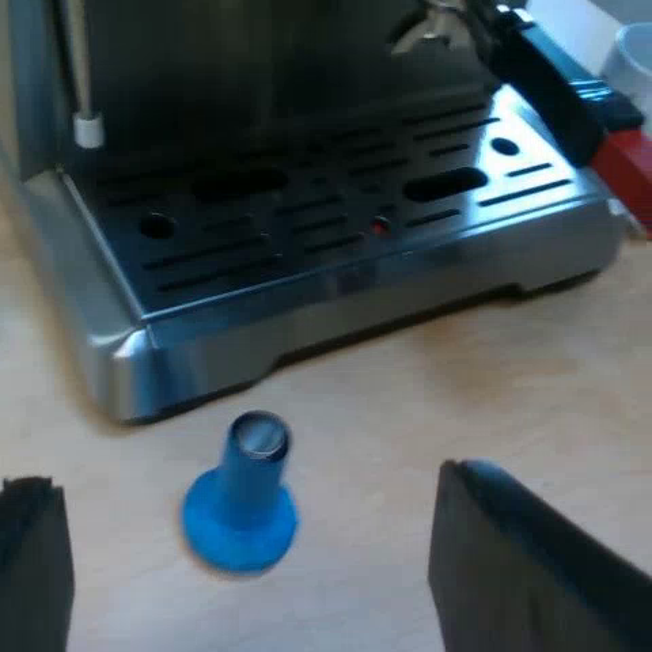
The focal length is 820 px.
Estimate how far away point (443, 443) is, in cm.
41.0
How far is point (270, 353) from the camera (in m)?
0.395
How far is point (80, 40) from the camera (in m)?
0.365
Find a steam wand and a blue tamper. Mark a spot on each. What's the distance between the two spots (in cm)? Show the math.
Steam wand: at (82, 82), depth ≈ 37.9 cm
Blue tamper: at (242, 496), depth ≈ 32.3 cm
Offset in the image plane ≈ 19.4 cm
Depth offset = 37.9 - 32.3 = 5.6 cm
Straight-line distance = √(offset in the image plane² + depth offset²) = √(19.4² + 5.6²) = 20.2 cm
